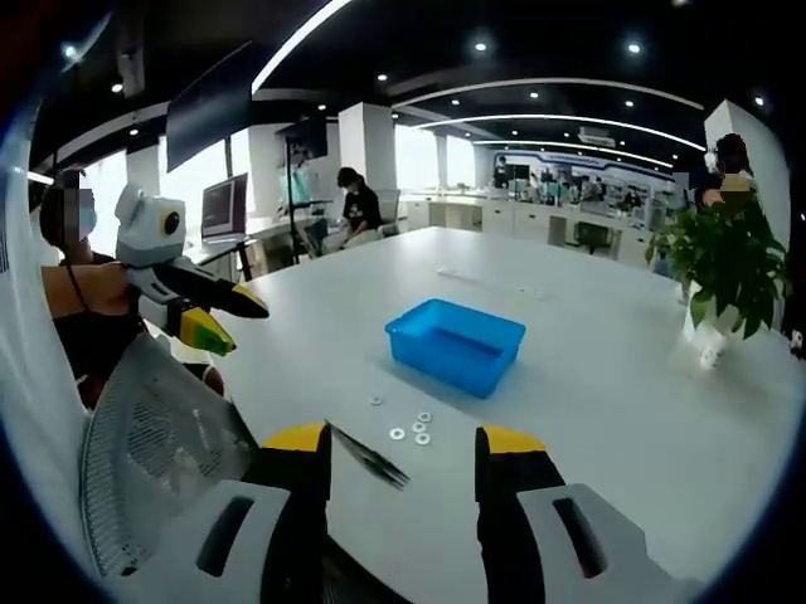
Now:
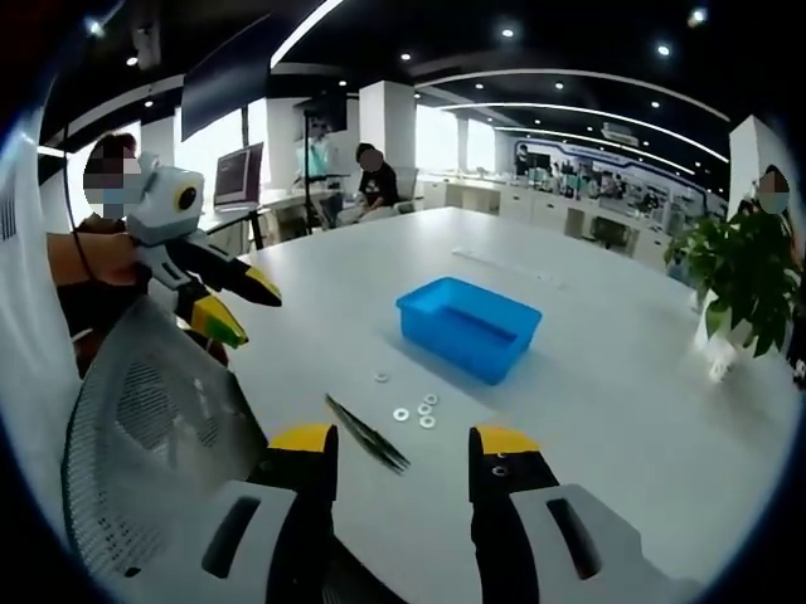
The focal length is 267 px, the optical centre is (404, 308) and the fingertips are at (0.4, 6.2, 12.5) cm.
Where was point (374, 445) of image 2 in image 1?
[374, 463]
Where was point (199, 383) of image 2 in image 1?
[199, 414]
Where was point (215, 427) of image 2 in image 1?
[217, 460]
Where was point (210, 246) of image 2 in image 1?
[197, 269]
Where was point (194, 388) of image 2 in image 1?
[194, 418]
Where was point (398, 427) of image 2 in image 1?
[395, 445]
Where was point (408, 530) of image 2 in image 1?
[412, 539]
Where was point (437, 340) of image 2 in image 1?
[427, 361]
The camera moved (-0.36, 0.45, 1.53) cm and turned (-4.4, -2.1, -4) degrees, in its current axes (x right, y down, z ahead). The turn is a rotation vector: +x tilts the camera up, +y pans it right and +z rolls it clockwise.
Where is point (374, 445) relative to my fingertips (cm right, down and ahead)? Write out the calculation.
In image 1: (374, 463)
Lens distortion: too large to triangulate
Estimated depth: about 22.7 cm
Right of the camera: about -2.8 cm
Down from the camera: about 12.9 cm
Offset = (right, down, depth) - fingertips = (-2.8, 12.9, 22.7) - (0.4, 6.2, 12.5) = (-3.2, 6.7, 10.2) cm
Between the fingers? no
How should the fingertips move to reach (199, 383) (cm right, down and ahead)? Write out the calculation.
In image 1: (199, 414)
Lens distortion: too large to triangulate
Estimated depth: about 23.4 cm
Right of the camera: about -23.9 cm
Down from the camera: about 8.7 cm
Offset = (right, down, depth) - fingertips = (-23.9, 8.7, 23.4) - (0.4, 6.2, 12.5) = (-24.3, 2.5, 10.9) cm
Between the fingers? no
